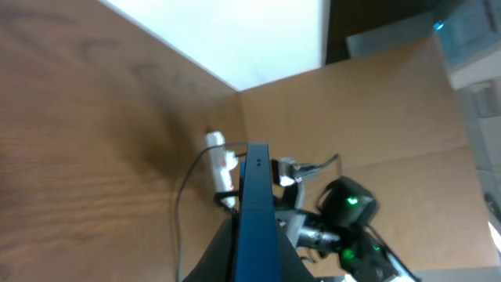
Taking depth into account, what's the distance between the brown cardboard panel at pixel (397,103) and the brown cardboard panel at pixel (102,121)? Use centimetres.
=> About 94.8 centimeters
